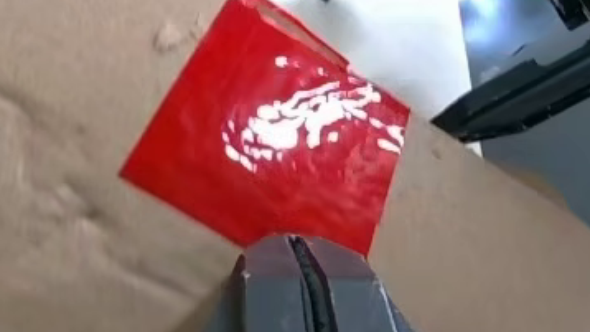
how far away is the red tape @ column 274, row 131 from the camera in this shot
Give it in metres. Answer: Somewhere near 0.121 metres.
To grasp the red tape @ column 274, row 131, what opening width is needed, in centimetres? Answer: It's about 4.5 centimetres across.
